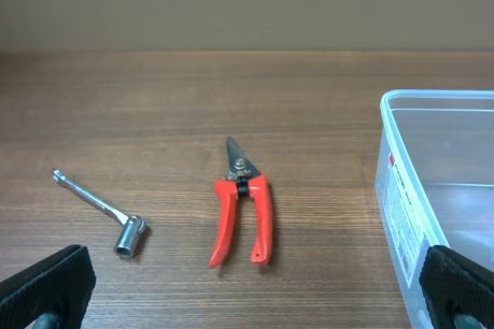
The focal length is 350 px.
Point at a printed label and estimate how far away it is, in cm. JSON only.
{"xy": [404, 219], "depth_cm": 22.1}
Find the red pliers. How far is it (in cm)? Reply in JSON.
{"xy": [245, 184], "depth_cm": 33.8}
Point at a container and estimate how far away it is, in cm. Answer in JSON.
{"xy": [490, 185], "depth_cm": 33.4}
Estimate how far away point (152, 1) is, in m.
0.588
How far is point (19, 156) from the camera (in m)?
0.399
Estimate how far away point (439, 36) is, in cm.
59.1
